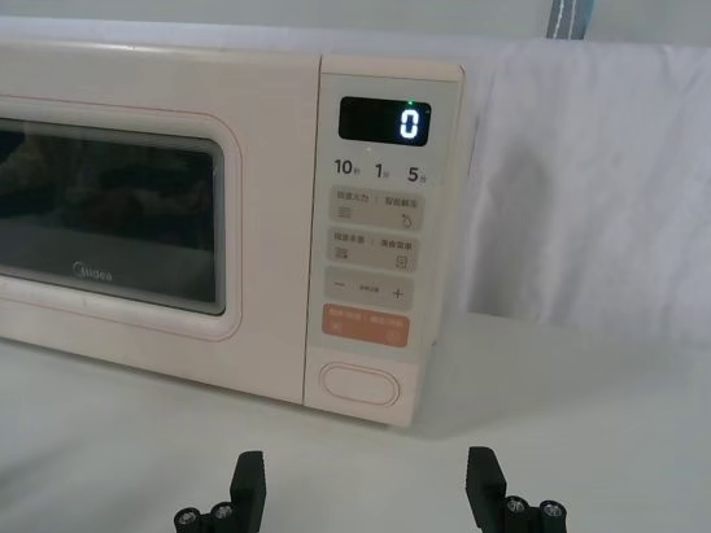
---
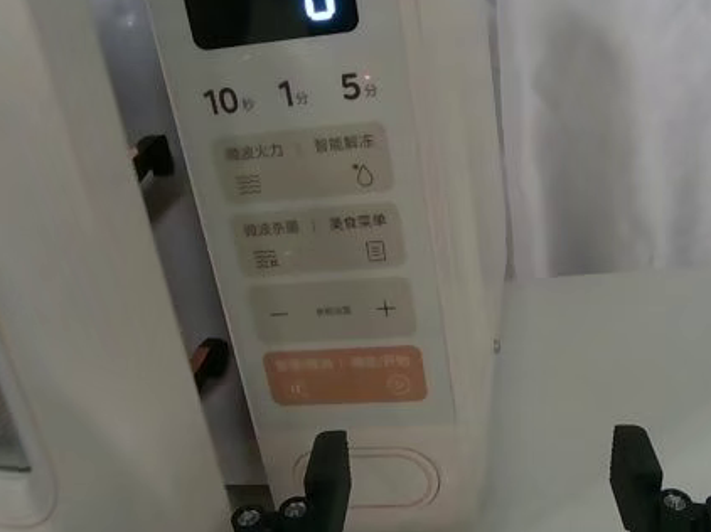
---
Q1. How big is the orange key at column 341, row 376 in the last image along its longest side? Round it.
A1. It measures roughly 0.06 m.

